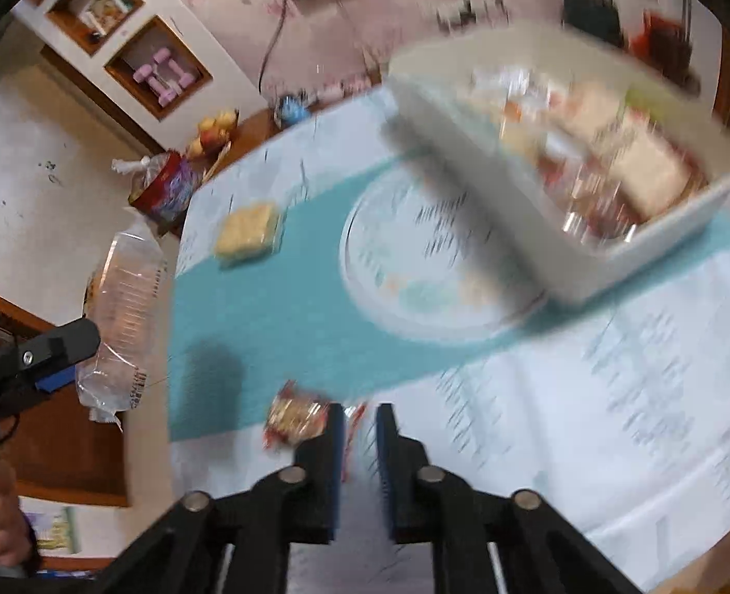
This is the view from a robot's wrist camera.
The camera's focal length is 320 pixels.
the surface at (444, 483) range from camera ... 71 mm
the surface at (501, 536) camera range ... 58 mm
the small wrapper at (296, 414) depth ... 202 mm
